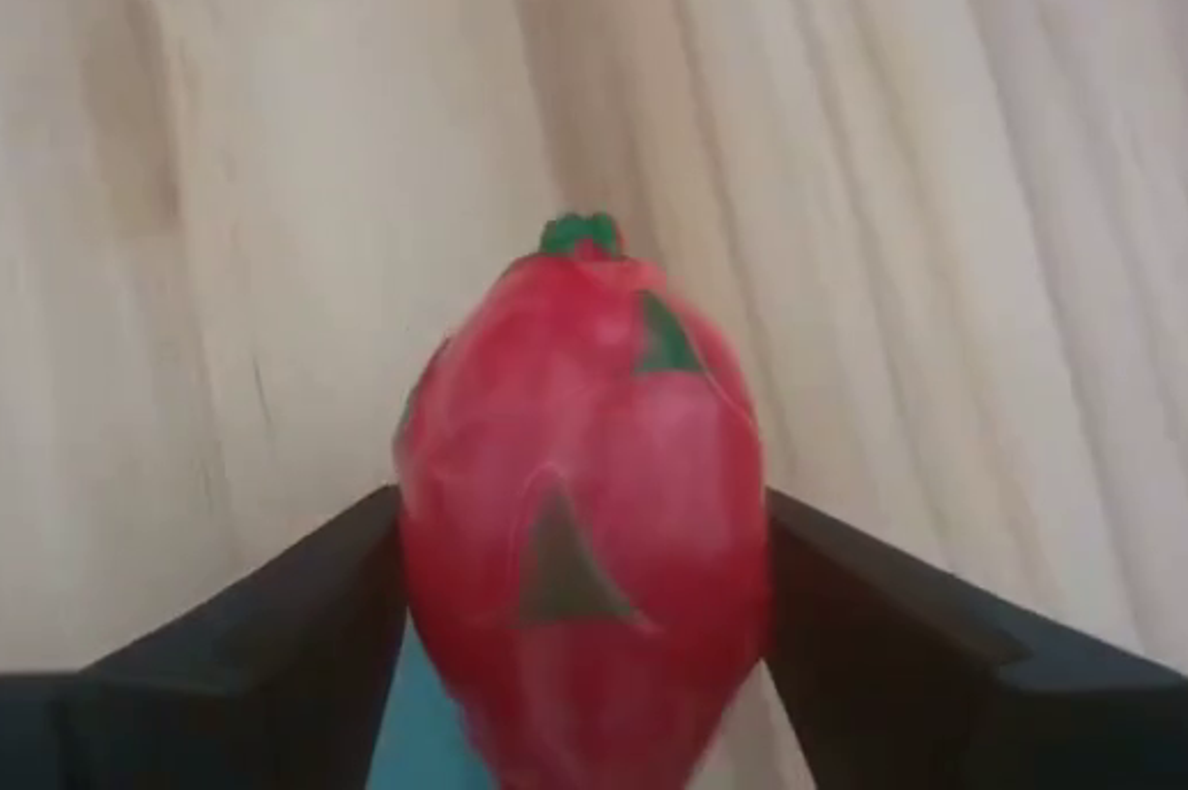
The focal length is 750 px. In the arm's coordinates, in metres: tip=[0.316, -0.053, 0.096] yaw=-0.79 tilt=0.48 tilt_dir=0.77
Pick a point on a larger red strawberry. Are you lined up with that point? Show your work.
Larger red strawberry: pixel (582, 460)
Spot straight below the gripper: (587, 508)
Error right in the image ≈ -0.003 m
Error up in the image ≈ 0.007 m
Image right, in the arm's axes = (cos(yaw), sin(yaw)) = (cos(-0.79), sin(-0.79)) = (0.704, -0.710)
Image up, in the arm's axes = (-sin(yaw), cos(yaw)) = (0.710, 0.704)
Move = error right × image right + error up × image up = -0.003 × (0.704, -0.710) + 0.007 × (0.710, 0.704) = (0.003, 0.007) m
New position = tip + move = (0.316, -0.053) + (0.003, 0.007) = (0.319, -0.046) m
Length of the move = √(0.003² + 0.007²) = 0.008 m
Lined up (within 0.02 m)? 0.008 < 0.02, so yes
